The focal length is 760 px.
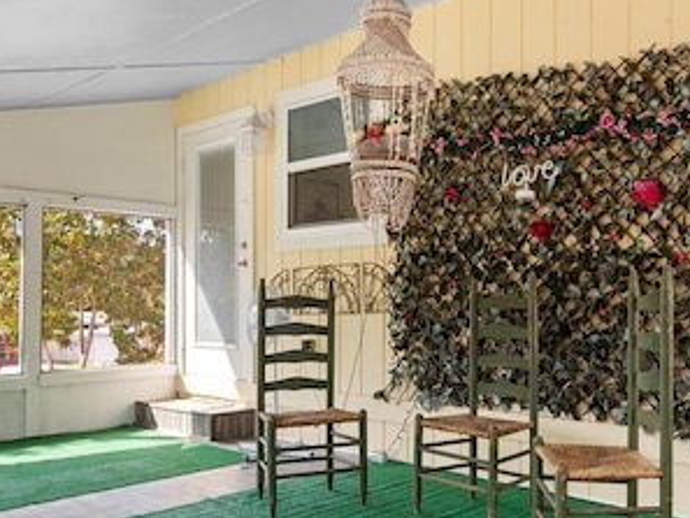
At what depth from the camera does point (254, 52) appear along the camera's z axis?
5873 millimetres

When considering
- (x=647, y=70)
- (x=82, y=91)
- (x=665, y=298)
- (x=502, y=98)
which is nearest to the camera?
(x=665, y=298)

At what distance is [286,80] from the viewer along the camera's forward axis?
6072 millimetres

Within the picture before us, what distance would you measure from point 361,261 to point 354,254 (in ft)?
0.30

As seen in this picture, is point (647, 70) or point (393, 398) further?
point (393, 398)

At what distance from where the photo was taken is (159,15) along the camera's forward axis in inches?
176

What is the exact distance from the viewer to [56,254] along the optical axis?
21.3 feet

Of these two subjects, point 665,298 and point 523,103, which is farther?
point 523,103

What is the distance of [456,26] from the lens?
191 inches

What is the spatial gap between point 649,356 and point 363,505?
5.51 feet

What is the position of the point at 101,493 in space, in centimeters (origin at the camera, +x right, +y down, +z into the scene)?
(-141, 137, 448)

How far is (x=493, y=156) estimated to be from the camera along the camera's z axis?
4.51 metres

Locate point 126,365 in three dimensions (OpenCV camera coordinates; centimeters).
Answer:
(-193, 96, 689)

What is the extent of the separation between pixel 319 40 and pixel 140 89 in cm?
176

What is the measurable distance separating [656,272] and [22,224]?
194 inches

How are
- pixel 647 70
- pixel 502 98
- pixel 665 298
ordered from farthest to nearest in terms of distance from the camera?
pixel 502 98, pixel 647 70, pixel 665 298

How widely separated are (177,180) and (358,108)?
12.2ft

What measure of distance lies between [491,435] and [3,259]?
4.41 metres

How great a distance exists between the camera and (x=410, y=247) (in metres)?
4.91

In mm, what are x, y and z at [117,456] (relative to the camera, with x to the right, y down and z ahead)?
(-1608, 1415, 5490)

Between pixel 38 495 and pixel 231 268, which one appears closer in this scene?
pixel 38 495

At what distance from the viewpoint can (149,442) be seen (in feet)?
19.7

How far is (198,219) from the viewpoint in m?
7.00
